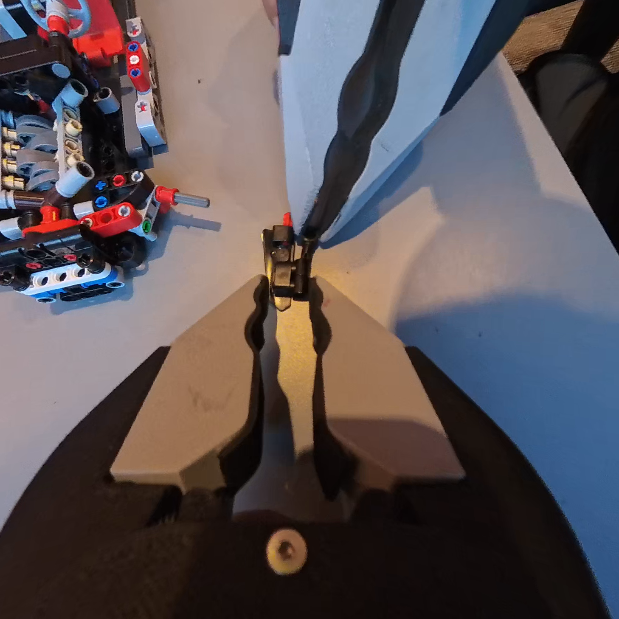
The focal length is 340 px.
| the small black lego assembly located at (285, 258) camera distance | 0.153 metres |
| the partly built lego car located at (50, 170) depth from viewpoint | 0.133 metres |
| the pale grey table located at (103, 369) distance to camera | 0.147 metres |
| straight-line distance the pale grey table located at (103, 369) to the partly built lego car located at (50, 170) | 0.085 metres |
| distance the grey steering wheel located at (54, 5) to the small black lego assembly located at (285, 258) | 0.133 metres |
